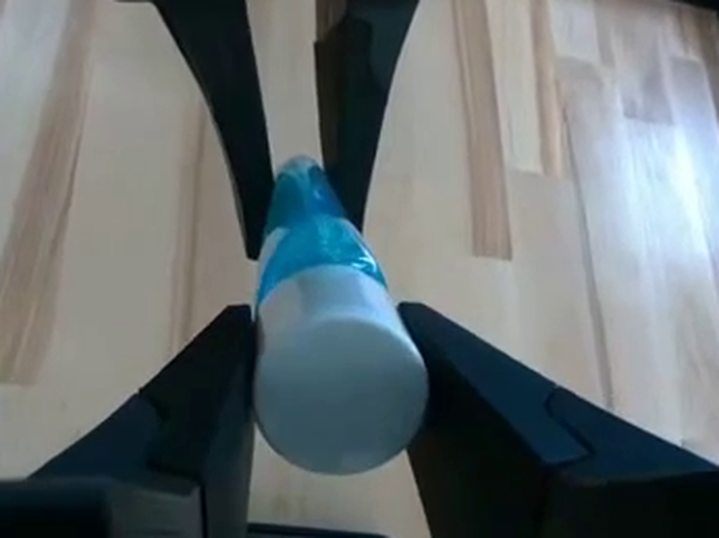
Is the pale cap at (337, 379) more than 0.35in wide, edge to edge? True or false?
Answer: True.
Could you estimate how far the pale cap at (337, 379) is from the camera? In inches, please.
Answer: 3.3
